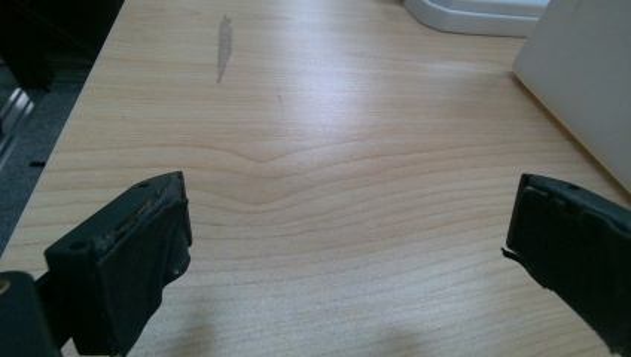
Along the camera's viewing axis, the spot at pixel <430, 335> is 10.6 centimeters out.
Along the camera's viewing axis, the spot at pixel <94, 179> is 12.5 centimeters out.
Looking through the camera, the spot at pixel <487, 286> is about 12.1 centimeters away.
The z-distance from the camera to the spot at pixel <310, 255> is 11.8 centimeters.
